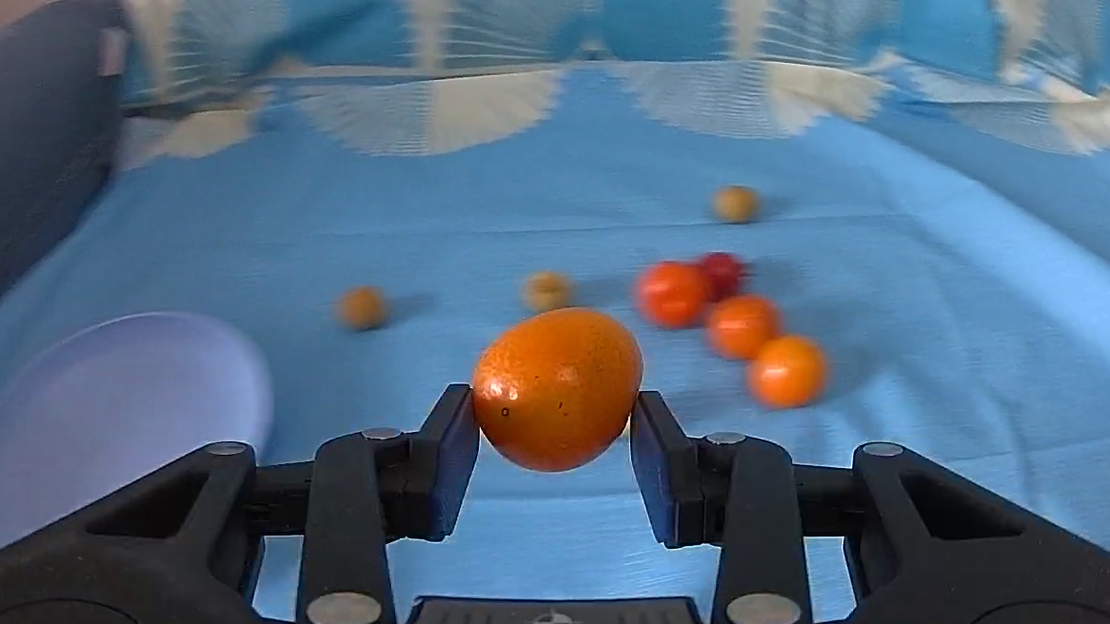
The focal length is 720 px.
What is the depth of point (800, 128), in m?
0.546
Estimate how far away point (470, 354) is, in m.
0.389
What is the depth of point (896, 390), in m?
0.338
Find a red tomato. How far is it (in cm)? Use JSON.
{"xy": [671, 289], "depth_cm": 38.4}
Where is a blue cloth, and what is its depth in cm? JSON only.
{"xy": [1095, 337], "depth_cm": 33.7}
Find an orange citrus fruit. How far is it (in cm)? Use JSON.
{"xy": [788, 371], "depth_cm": 33.0}
